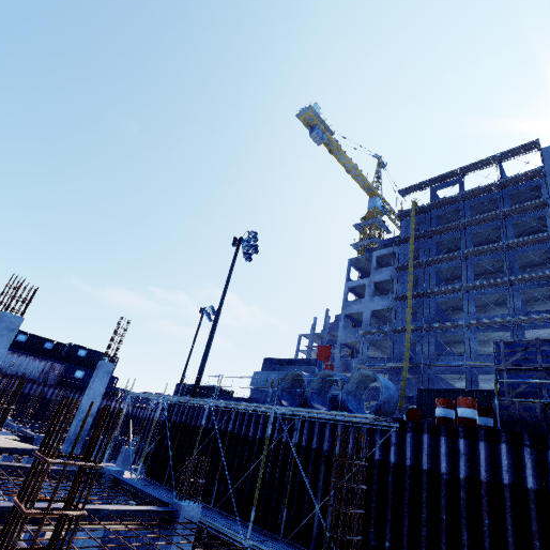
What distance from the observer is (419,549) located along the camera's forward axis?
847 cm

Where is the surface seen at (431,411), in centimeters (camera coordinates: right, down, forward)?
(1294, 1122, 2702)

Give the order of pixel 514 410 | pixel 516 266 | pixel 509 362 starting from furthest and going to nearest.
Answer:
pixel 516 266, pixel 509 362, pixel 514 410

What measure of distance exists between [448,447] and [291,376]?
7.42 metres

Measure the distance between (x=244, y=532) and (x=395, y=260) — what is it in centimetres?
3732

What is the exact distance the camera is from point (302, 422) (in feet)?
42.5

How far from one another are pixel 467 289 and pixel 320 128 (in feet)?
121

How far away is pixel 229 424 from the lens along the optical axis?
15595mm

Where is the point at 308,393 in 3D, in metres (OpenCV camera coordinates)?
(1.44, 4.89, 13.94)

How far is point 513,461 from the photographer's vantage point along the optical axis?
7968 mm

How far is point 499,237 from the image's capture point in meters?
37.6

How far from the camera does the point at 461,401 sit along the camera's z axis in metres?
9.87

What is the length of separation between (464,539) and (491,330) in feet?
93.0

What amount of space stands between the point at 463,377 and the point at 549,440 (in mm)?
29791

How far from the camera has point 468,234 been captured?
3744cm

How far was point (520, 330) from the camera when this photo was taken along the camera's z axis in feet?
96.8

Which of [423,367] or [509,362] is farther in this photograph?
[423,367]

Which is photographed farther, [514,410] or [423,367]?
[423,367]

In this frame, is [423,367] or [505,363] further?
[423,367]

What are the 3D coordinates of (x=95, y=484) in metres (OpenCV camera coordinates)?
(-5.50, 6.49, 10.82)

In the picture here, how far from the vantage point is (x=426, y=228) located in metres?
41.9

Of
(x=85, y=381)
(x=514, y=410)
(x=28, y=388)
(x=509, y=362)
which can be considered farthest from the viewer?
(x=85, y=381)

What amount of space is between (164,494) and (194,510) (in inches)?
277
